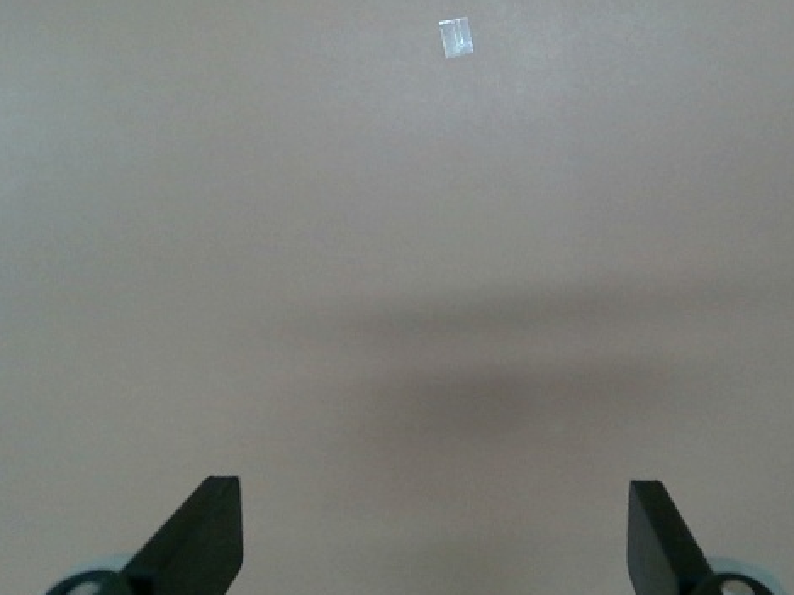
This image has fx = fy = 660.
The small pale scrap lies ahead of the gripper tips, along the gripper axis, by 399mm.
